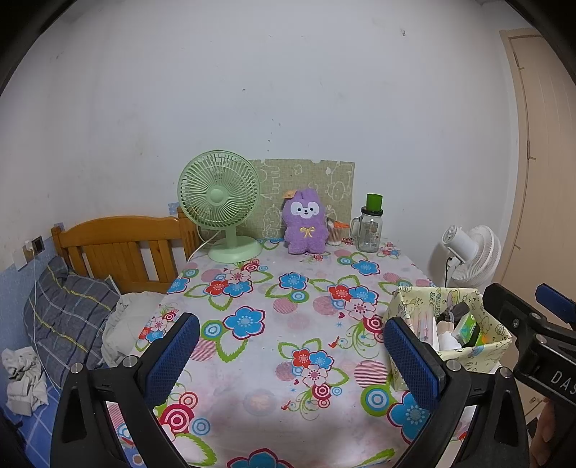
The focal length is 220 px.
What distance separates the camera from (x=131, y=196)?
705 mm

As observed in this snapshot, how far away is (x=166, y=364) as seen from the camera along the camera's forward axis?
0.233 ft

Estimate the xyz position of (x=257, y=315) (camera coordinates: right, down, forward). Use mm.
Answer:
(-67, 131, 439)

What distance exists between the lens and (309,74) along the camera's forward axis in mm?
579

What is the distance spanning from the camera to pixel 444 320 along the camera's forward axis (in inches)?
12.81

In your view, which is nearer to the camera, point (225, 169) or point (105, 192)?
point (225, 169)

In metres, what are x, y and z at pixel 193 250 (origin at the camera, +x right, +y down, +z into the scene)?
(-0.366, -0.005, 0.778)

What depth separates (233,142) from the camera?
0.672 meters

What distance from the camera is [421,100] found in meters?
0.610

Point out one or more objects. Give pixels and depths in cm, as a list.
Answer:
- small container [335, 232]: 73.9 cm
- purple plush toy [304, 224]: 68.1 cm
- green lid [374, 202]: 65.0 cm
- flowered table [274, 346]: 36.5 cm
- green desk fan [220, 207]: 53.5 cm

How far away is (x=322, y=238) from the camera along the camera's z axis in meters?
0.697

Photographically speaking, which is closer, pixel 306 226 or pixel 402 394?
pixel 402 394

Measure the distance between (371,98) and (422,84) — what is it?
0.882ft

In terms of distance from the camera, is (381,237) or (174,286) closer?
(174,286)

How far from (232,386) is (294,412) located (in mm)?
102

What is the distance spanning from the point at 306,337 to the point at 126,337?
1.582ft

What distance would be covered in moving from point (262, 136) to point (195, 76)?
35.8cm

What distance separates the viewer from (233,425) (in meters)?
0.223
